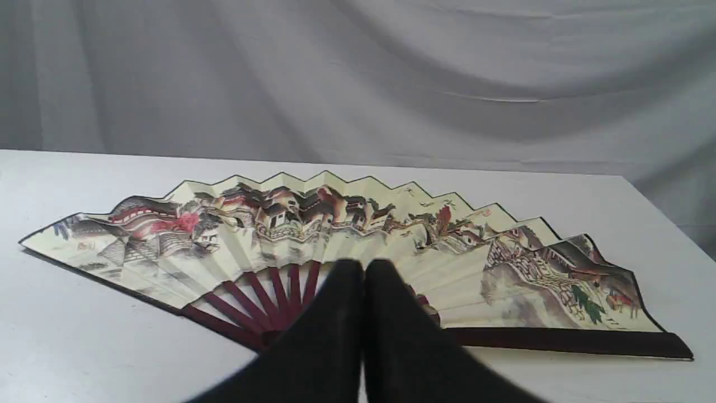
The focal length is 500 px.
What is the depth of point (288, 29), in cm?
134.1
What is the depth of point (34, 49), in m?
1.338
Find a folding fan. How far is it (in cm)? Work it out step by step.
Location: (222, 251)
Edges: (70, 267), (598, 250)
Apparent size = sqrt((598 - 70)^2 + (267 - 250)^2) = 528 px
Real size ≈ 49.4 cm
Distance = focal length * real size / apparent size = 500 * 49.4 / 528 = 46.8 cm
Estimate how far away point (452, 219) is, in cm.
55.5
